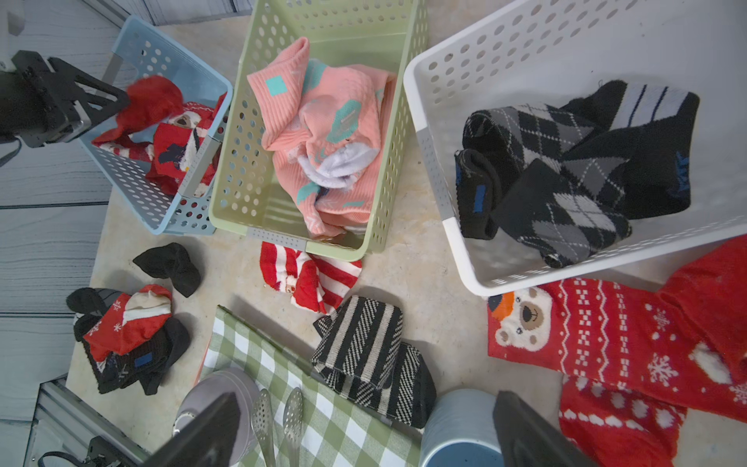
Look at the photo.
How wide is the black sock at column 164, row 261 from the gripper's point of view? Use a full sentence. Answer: The black sock at column 164, row 261 is roughly 0.097 meters across.
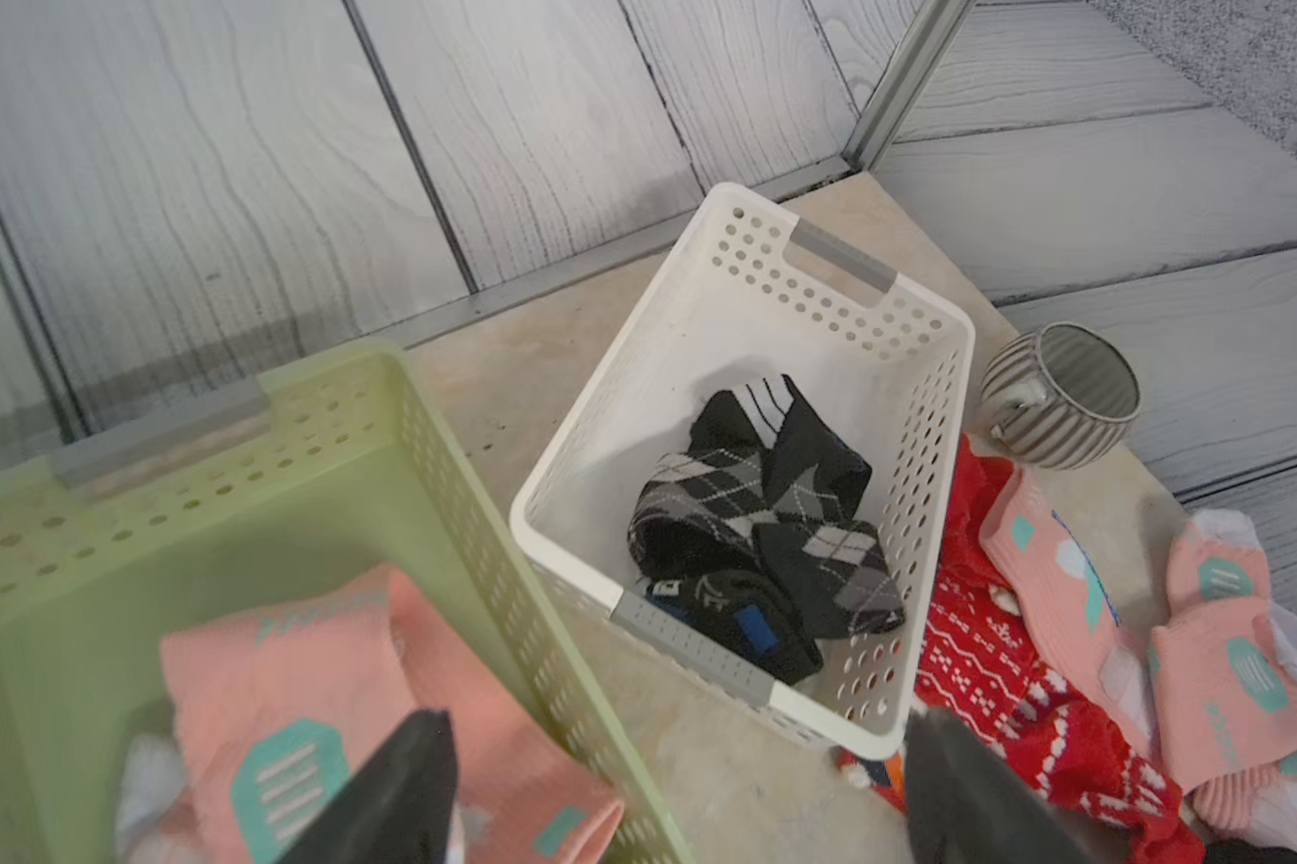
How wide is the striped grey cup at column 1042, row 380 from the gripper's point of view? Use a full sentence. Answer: The striped grey cup at column 1042, row 380 is roughly 0.116 meters across.
